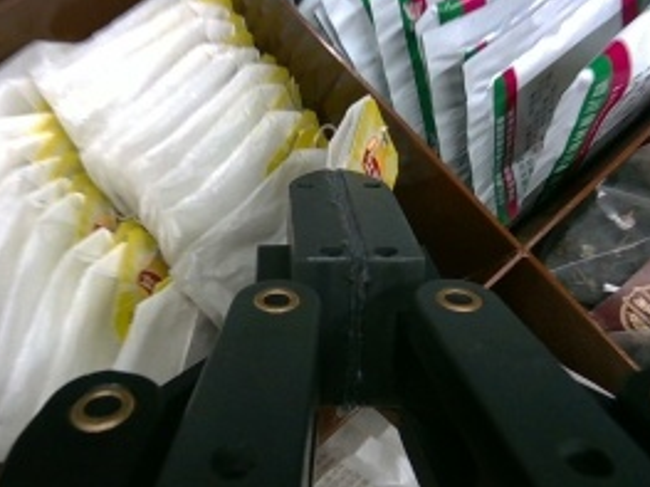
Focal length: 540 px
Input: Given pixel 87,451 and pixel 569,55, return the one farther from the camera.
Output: Pixel 569,55.
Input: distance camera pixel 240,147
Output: 14.0 centimeters.
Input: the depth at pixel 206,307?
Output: 13.7 centimeters.
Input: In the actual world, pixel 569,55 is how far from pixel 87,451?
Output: 14.5 centimeters.
